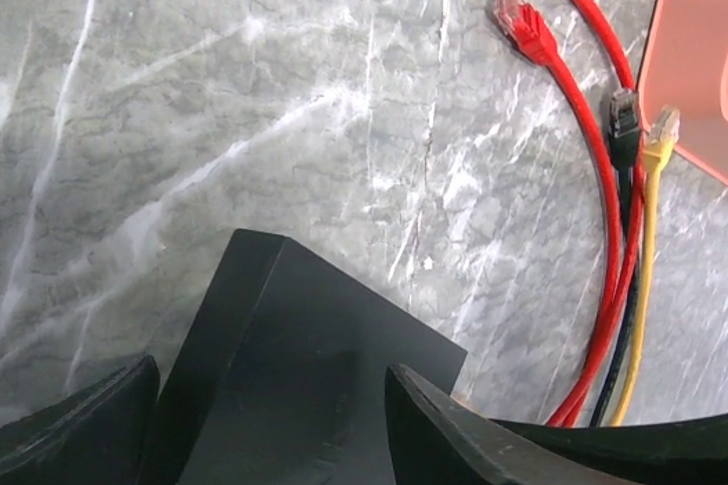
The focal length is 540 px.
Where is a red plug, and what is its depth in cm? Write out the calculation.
Position in the image: (525, 25)
Endpoints: (510, 40), (540, 15)
Size in pixels = √((540 - 510)² + (40 - 15)²) = 39 px
Actual size ≈ 1.5 cm
Depth = focal length · actual size / size in pixels = 540 · 1.5 / 39 = 20.8 cm
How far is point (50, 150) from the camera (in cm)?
12.7
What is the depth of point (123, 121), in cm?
13.6
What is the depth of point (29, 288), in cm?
13.0
